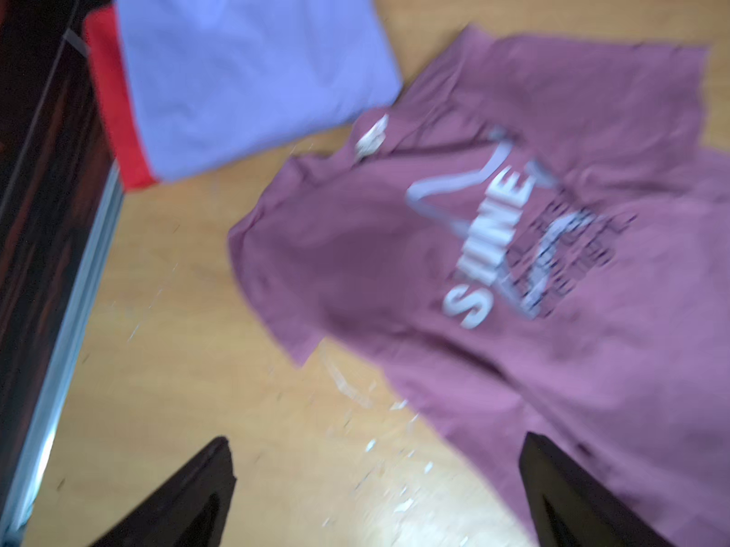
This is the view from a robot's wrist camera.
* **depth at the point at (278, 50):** 24.3 cm
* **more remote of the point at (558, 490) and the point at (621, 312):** The point at (621, 312)
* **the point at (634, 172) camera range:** 24.1 cm
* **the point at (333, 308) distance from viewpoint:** 25.3 cm
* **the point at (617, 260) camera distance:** 23.1 cm
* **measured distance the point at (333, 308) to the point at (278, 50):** 19.7 cm
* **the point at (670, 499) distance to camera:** 19.9 cm
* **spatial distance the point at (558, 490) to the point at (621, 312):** 21.5 cm
